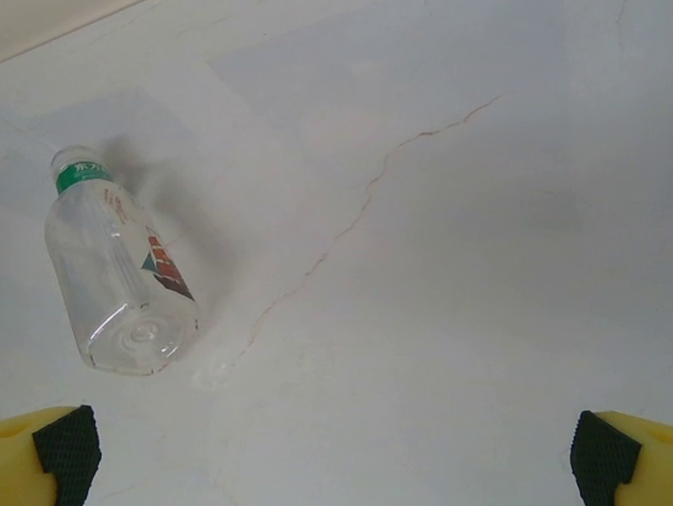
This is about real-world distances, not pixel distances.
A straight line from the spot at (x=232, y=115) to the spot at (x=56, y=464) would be 32.6 cm long.
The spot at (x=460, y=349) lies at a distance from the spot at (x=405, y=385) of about 3.2 cm.
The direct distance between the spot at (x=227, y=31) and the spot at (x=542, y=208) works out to 31.1 cm.
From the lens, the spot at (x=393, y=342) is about 25.2 cm away.
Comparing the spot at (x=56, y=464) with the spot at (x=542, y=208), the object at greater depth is the spot at (x=542, y=208).
